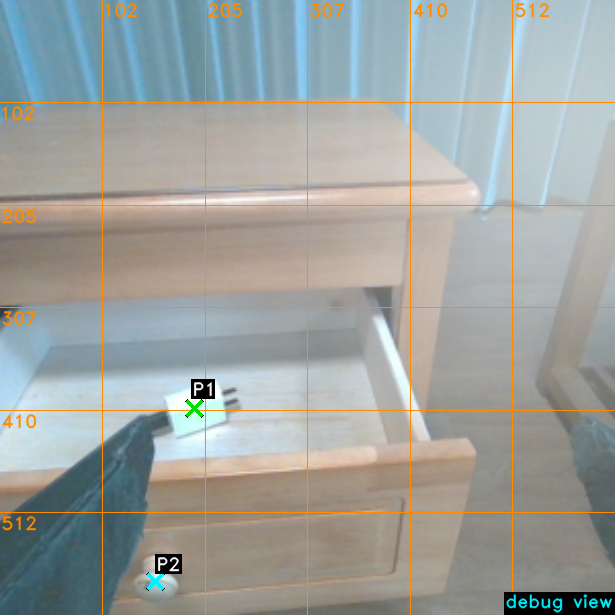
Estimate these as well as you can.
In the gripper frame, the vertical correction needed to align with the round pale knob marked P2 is 0.21 meters down.
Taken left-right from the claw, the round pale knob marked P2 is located 0.10 meters left.
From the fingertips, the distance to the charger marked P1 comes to 0.36 meters.
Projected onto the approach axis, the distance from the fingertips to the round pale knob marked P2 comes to 0.10 meters.
